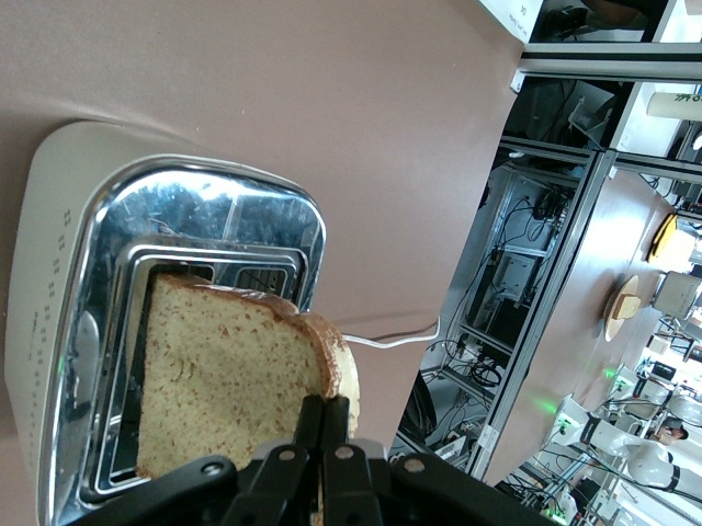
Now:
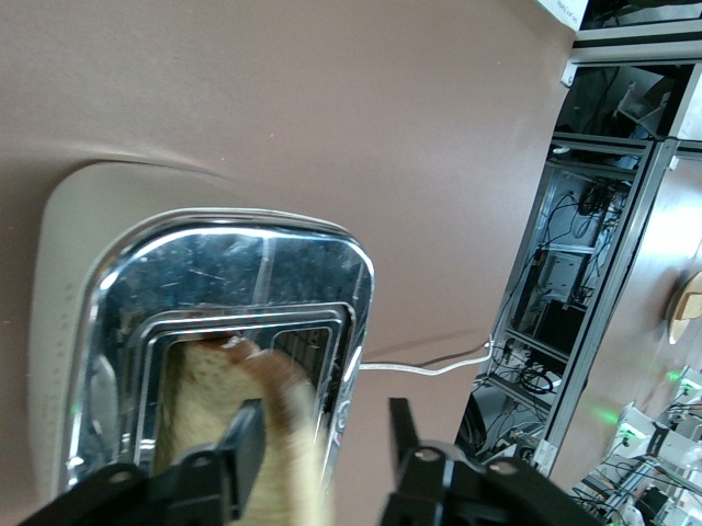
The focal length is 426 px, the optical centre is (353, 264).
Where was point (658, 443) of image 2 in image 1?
[590, 431]
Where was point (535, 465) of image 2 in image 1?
[479, 448]
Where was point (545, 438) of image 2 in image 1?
[489, 423]
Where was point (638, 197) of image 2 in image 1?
[581, 203]
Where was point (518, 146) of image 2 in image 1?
[469, 143]
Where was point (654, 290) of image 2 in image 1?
[592, 290]
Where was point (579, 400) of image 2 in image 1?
[520, 388]
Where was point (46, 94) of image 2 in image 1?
[38, 54]
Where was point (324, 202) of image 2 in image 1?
[288, 177]
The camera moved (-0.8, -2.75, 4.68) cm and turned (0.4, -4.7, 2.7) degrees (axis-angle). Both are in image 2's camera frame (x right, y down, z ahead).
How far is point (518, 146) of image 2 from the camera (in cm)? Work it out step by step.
In image 1: (469, 143)
Lens distortion: small
Corrected for the turn = (469, 143) rotated by (-0.4, 4.7, -2.7) degrees = (501, 137)
Shift in x = 501 − 518 = -17 px
Pixels from centre = 501 − 353 = 148 px
Depth = (focal length × move right − pixels from centre × move ahead) / shift = (426 × (-0.8) − 148 × 4.68) / (-17) = (-340.8 − 692.64) / (-17) = -1033.44 / (-17) = 60.8 cm
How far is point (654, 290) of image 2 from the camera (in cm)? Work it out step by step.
In image 1: (592, 290)
Lens distortion: small
Corrected for the turn = (592, 290) rotated by (-0.4, 4.7, -2.7) degrees = (641, 282)
Shift in x = 641 − 654 = -13 px
Pixels from centre = 641 − 353 = 288 px
Depth = (focal length × move right − pixels from centre × move ahead) / shift = (426 × (-0.8) − 288 × 4.68) / (-13) = (-340.8 − 1347.84) / (-13) = -1688.64 / (-13) = 129.9 cm
